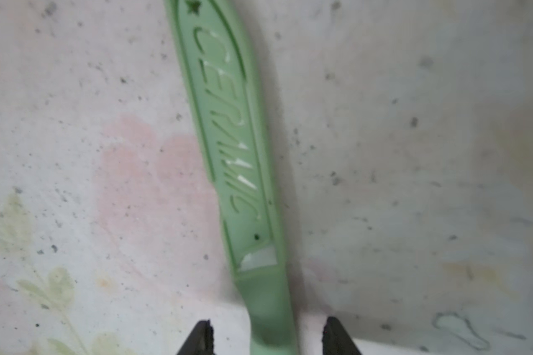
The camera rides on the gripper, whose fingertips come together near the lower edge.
Robot: what's my move to the green fruit knife near x=231, y=139 in my own frame, on all axes?
0.4 inches left; 2.5 inches up; 0.3 inches forward
